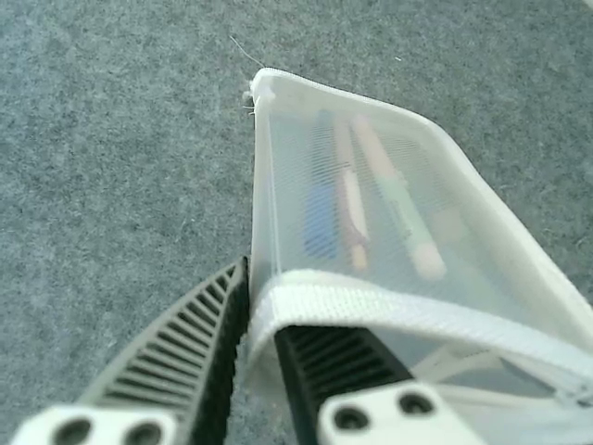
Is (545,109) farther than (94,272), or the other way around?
(545,109)

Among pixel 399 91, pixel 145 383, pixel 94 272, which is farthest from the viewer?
pixel 399 91

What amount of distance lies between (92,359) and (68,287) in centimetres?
4.0

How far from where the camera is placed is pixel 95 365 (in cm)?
21.9

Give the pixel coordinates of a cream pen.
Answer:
[349,199]

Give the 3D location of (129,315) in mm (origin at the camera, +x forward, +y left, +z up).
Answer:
(225, 89, -47)

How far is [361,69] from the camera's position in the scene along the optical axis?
265 millimetres

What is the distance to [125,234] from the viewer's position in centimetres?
23.1

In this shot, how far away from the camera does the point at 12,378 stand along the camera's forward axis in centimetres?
21.2

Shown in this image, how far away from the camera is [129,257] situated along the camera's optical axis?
0.753 ft

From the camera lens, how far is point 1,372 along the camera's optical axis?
0.21 metres

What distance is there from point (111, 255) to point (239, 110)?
0.360ft

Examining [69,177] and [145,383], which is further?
[69,177]

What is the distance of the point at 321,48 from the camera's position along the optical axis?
0.864 feet

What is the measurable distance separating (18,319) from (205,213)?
0.11 metres

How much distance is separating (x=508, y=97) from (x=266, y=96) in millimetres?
159

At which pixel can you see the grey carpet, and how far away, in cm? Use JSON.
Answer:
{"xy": [111, 140], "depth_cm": 23.6}

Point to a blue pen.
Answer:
(321, 209)

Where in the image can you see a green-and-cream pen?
(399, 209)

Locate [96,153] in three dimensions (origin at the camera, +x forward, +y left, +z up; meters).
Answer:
(0.234, 0.111, 0.041)

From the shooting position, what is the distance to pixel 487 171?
0.27m
